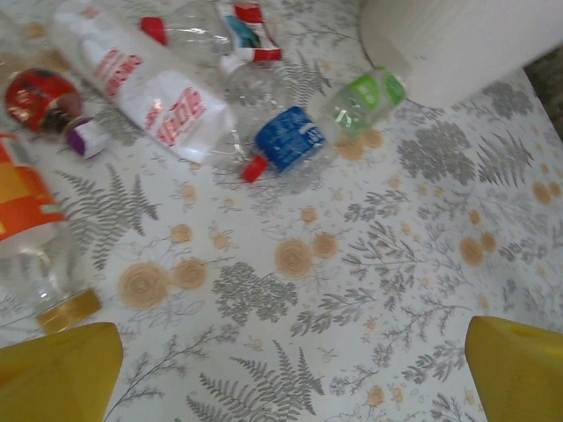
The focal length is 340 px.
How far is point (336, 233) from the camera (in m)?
0.391
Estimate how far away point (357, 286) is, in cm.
37.9
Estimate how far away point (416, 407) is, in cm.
35.8
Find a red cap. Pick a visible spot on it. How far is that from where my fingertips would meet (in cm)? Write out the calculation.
Where the fingertips would meet: pixel (291, 336), depth ≈ 9.4 cm
Red cap: pixel (153, 26), depth ≈ 34.3 cm
Ahead = object depth - fingertip depth = 34.3 - 9.4 = 24.9 cm
Right of the fingertips ≈ -13.4 cm
Down from the fingertips ≈ -22.1 cm
Distance = √(ahead² + right² + down²) = √(24.9² + (-13.4)² + (-22.1)²) = 35.9 cm
